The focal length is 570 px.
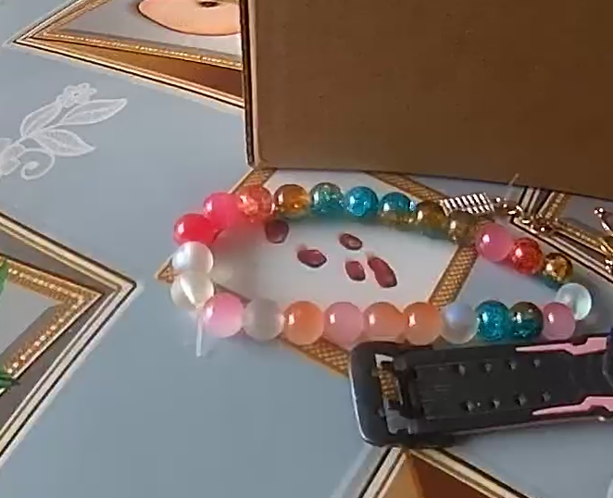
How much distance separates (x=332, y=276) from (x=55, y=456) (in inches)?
3.17

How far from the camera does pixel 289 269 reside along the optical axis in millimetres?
146

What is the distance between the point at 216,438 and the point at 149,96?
125 mm

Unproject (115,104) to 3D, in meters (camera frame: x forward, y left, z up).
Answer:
(0.186, 0.064, 0.053)

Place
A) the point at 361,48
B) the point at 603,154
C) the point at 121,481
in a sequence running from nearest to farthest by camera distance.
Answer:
the point at 121,481, the point at 361,48, the point at 603,154

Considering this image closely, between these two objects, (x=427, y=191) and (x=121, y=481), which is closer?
(x=121, y=481)

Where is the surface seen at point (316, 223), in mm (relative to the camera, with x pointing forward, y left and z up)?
(156, -3, 7)

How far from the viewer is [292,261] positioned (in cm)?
14.7

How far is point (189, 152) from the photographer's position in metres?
0.172

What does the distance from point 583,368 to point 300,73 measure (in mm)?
99

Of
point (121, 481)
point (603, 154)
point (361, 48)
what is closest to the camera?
point (121, 481)

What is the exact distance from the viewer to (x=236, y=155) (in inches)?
6.73

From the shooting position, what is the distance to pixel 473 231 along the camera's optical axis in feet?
0.494

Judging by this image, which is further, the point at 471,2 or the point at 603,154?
the point at 603,154

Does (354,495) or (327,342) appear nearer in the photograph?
(354,495)

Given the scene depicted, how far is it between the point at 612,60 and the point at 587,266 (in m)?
0.061

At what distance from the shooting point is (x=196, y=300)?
134 mm

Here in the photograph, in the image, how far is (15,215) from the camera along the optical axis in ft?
0.507

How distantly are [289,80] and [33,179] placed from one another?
0.278 feet

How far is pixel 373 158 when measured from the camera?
6.35 inches

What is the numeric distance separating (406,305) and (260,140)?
59 mm

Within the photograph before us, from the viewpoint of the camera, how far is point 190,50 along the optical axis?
0.207m

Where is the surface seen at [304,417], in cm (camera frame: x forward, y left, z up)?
(12.1, 0.0, -3.7)
